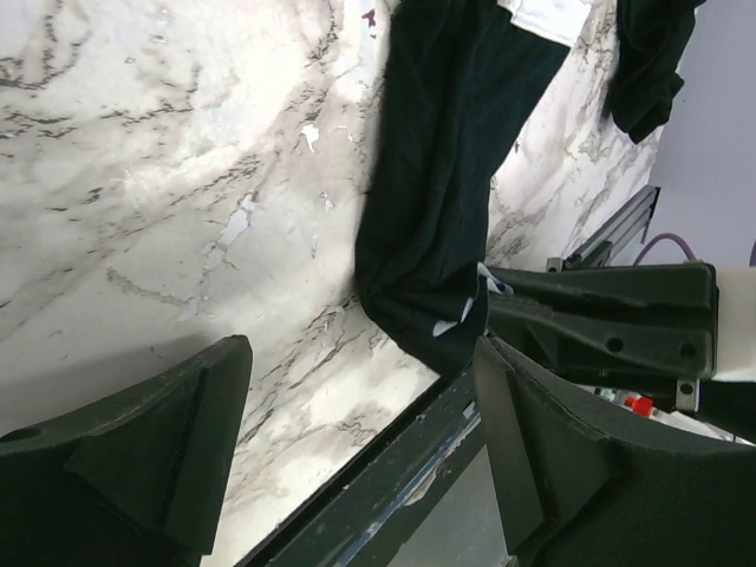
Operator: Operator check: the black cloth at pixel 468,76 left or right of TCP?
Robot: right
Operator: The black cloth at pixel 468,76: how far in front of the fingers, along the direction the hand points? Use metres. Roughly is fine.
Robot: roughly 0.10m
